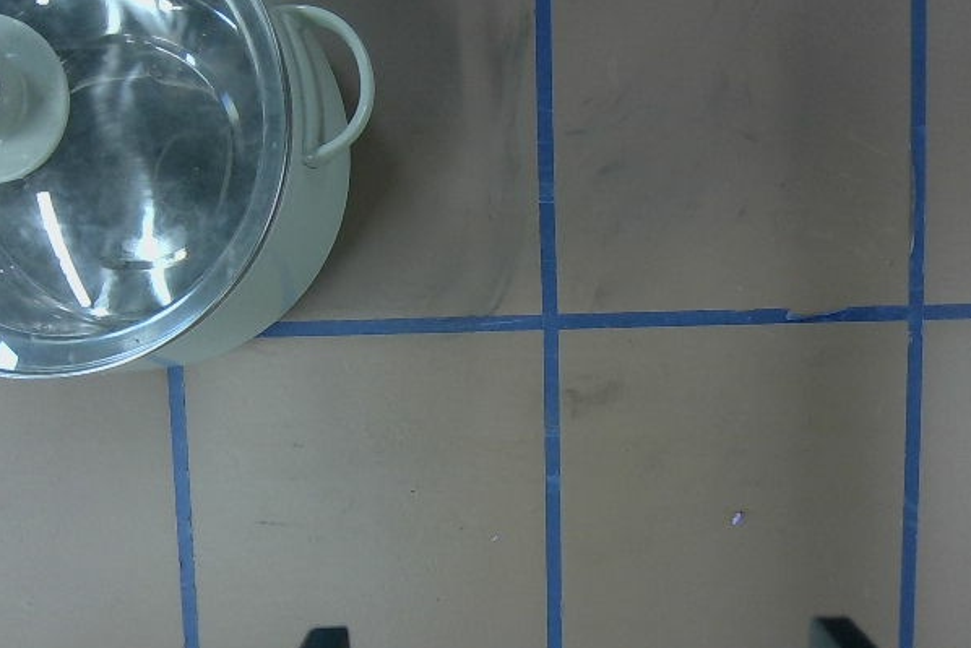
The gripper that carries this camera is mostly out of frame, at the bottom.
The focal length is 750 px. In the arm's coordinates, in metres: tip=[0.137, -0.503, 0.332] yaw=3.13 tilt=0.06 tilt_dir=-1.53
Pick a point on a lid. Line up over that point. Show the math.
Lid: at (143, 166)
Where the gripper would land: (540, 431)
Gap right in the image ≈ -0.214 m
Gap up in the image ≈ 0.157 m
Image right, in the arm's axes = (cos(yaw), sin(yaw)) = (cos(3.13), sin(3.13)) = (-1.000, 0.012)
Image up, in the arm's axes = (-sin(yaw), cos(yaw)) = (-0.012, -1.000)
Move = gap right · image right + gap up · image up = -0.214 · (-1.000, 0.012) + 0.157 · (-0.012, -1.000) = (0.212, -0.160) m
Goal = tip + move = (0.137, -0.503) + (0.212, -0.160) = (0.349, -0.663) m
Distance to move = √(0.212² + (-0.160)²) = 0.266 m
Lined up already (within 0.02 m)? 0.266 ≥ 0.02, so no
